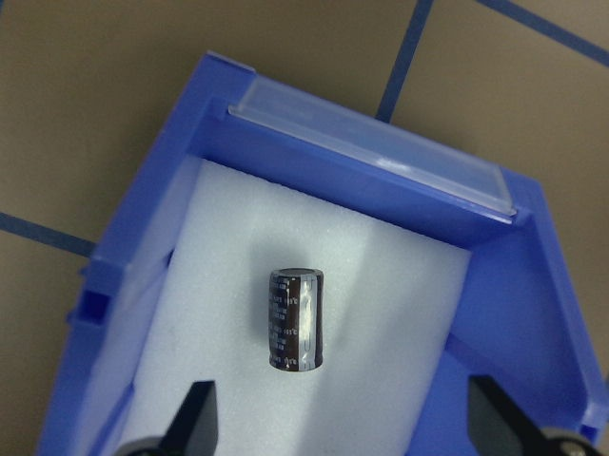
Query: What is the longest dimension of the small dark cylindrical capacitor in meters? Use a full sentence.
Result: Judging from the image, the small dark cylindrical capacitor is about 0.054 m long.
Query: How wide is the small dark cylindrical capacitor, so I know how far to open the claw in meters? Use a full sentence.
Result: In reality, the small dark cylindrical capacitor is 0.028 m wide.
